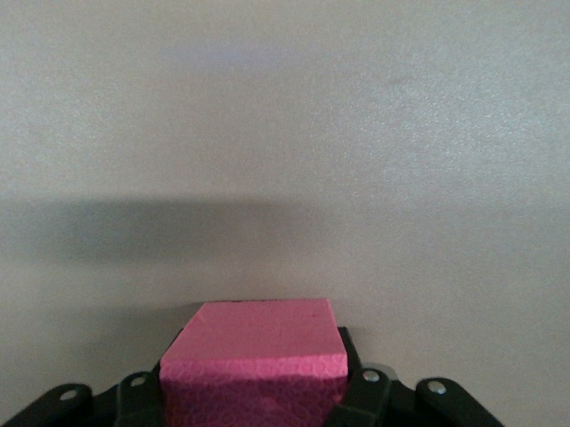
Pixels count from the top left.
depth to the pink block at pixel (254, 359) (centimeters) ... 10.5
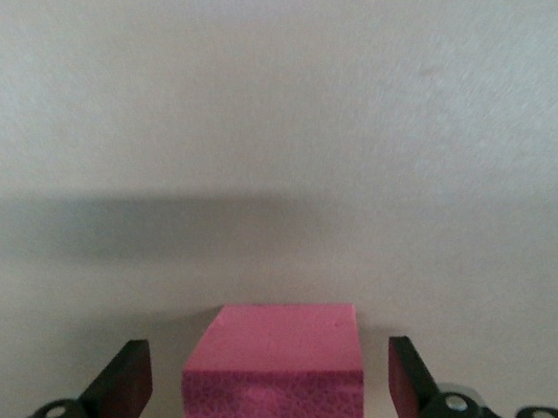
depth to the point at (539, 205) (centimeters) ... 17.1
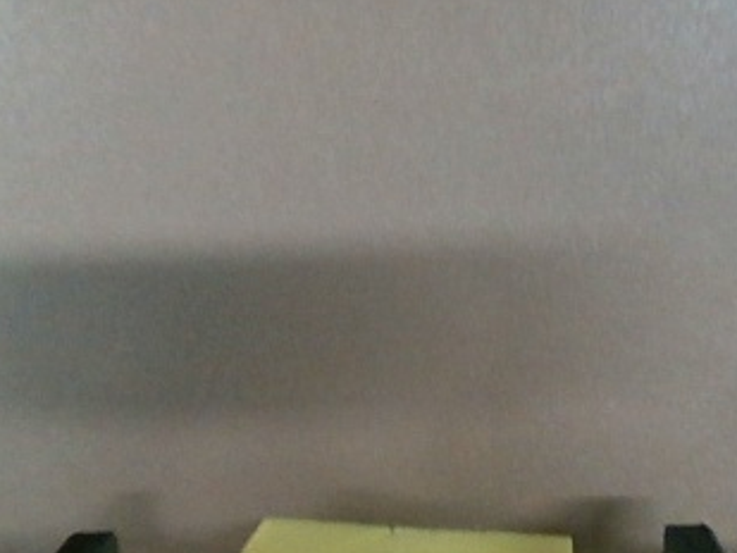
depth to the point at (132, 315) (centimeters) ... 18.2
